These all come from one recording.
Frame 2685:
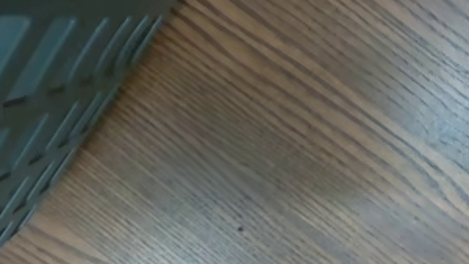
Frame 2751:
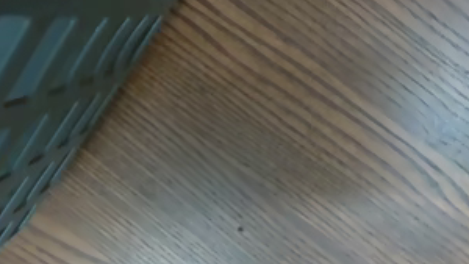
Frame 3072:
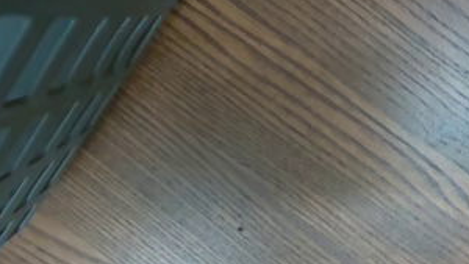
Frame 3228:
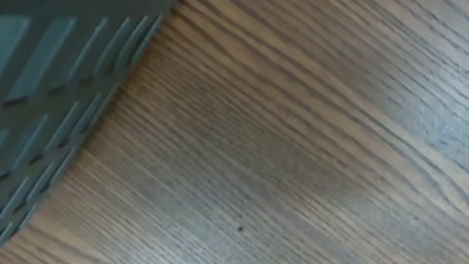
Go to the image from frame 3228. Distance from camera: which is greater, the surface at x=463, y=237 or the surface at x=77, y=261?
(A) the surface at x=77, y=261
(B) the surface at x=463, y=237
(A) the surface at x=77, y=261
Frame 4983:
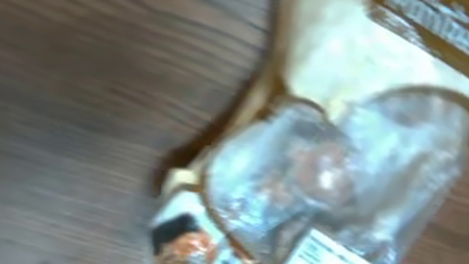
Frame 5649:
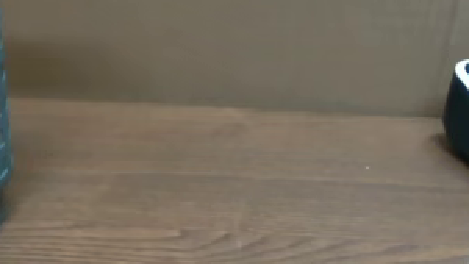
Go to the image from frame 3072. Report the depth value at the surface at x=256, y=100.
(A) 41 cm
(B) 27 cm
(B) 27 cm
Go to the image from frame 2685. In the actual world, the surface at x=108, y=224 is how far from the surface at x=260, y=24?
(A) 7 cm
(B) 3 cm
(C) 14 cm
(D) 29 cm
(C) 14 cm
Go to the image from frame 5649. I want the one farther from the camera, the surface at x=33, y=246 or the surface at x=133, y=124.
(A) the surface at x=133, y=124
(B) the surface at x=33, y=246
(A) the surface at x=133, y=124
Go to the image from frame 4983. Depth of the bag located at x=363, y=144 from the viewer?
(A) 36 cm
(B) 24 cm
(B) 24 cm
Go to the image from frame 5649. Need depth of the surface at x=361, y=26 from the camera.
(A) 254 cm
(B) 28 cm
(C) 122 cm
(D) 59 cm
(D) 59 cm
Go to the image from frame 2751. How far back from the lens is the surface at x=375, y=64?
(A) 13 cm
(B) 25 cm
(B) 25 cm
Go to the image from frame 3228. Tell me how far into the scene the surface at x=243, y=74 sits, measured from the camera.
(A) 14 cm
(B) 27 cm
(B) 27 cm
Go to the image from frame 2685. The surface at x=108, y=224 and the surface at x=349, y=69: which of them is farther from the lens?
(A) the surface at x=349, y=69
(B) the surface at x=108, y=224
(B) the surface at x=108, y=224
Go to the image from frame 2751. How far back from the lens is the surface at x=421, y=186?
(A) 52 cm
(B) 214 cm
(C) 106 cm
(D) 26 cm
(D) 26 cm
